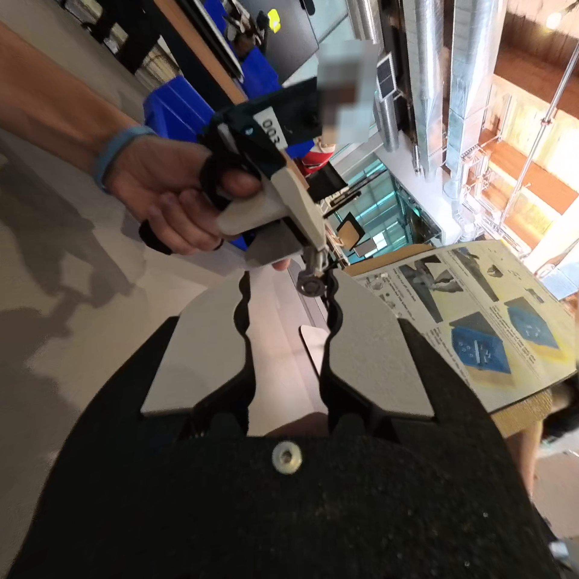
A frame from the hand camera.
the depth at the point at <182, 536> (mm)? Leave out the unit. 40
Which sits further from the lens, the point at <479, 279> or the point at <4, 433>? point at <479, 279>
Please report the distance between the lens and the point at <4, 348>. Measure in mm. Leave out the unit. 137
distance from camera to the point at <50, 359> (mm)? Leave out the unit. 151
